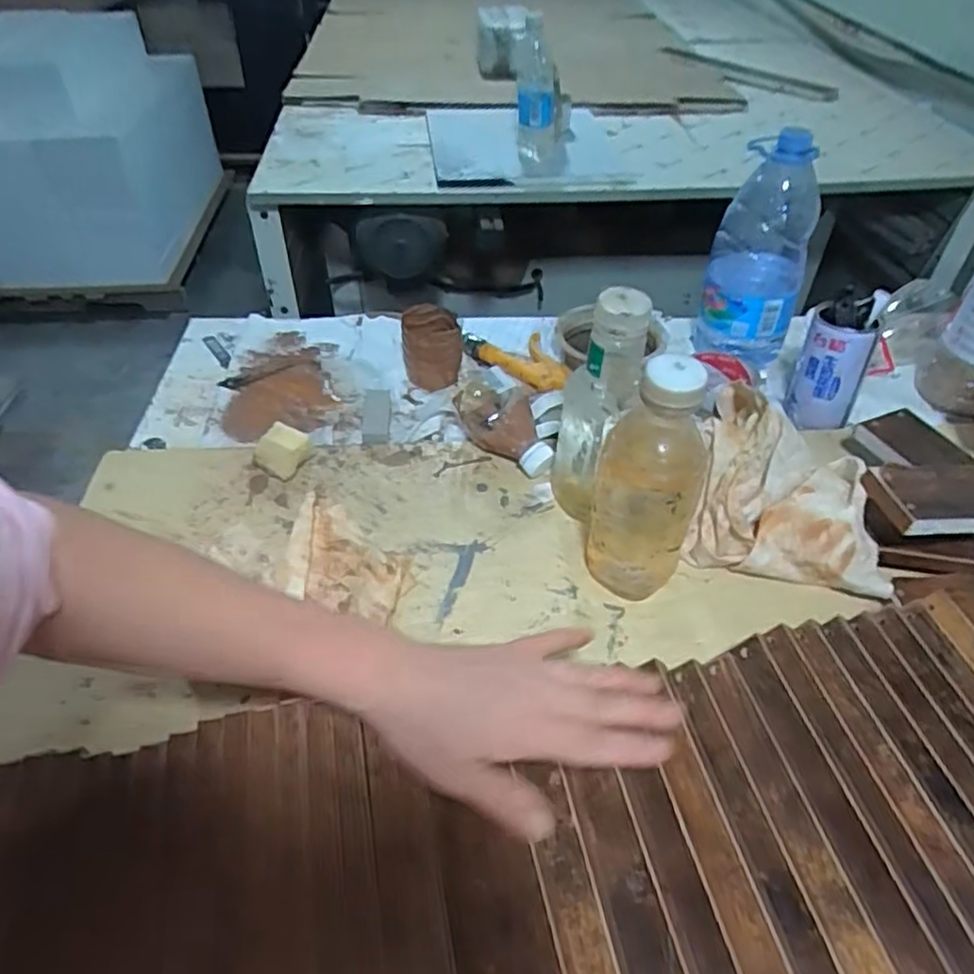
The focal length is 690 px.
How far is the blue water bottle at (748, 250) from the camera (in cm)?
73.5
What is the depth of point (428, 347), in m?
0.731
